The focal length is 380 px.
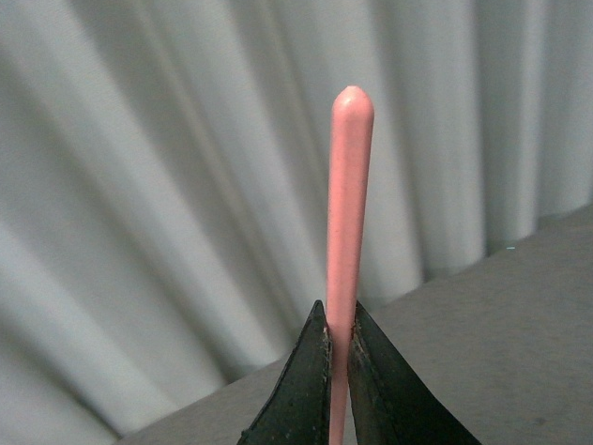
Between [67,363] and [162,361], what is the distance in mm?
119

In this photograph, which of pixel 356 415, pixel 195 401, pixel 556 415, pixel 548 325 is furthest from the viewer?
pixel 195 401

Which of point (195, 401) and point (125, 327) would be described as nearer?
point (125, 327)

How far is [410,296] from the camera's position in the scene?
585 millimetres

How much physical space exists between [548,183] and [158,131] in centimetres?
59.5

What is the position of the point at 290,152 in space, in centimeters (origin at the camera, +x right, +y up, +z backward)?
(-0.7, 8.1, -43.3)

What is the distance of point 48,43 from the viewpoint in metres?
0.318

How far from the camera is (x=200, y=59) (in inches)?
14.73

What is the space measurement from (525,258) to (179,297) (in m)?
0.520

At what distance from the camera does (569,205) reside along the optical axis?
625 millimetres

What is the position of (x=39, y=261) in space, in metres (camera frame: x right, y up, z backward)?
(-0.257, -0.039, -0.369)

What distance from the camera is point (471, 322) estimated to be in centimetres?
51.7

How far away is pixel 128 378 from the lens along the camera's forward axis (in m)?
0.491

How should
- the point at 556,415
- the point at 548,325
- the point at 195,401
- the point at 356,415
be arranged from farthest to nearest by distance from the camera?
1. the point at 195,401
2. the point at 548,325
3. the point at 556,415
4. the point at 356,415

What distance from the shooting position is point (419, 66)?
0.446 meters

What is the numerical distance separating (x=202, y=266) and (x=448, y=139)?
1.165 ft

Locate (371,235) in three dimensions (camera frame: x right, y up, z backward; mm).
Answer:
(109, -19, -549)

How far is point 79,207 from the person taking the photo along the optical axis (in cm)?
38.7

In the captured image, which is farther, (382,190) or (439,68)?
(382,190)

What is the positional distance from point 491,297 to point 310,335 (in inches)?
21.33

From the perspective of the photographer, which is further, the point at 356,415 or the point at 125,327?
the point at 125,327

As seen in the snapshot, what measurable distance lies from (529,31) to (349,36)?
233mm

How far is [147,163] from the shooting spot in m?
0.376
